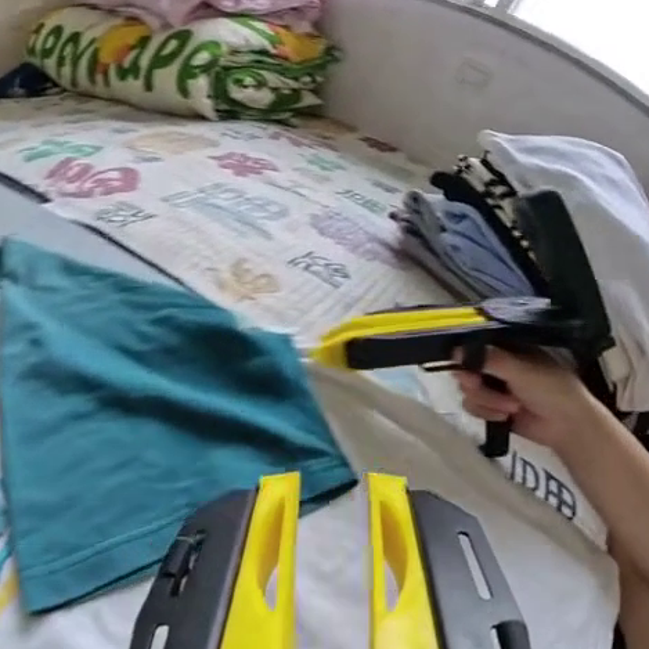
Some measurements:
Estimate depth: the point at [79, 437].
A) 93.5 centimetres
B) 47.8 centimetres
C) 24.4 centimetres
C) 24.4 centimetres
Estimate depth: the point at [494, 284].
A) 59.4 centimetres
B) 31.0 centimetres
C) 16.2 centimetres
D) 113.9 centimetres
A) 59.4 centimetres
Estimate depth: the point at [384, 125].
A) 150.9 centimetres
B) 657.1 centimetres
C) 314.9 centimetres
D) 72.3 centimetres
A) 150.9 centimetres
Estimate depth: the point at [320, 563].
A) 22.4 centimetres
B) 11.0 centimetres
A) 22.4 centimetres
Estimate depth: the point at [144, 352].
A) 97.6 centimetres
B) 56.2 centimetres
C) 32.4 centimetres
C) 32.4 centimetres
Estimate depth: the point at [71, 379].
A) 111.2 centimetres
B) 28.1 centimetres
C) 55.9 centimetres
B) 28.1 centimetres
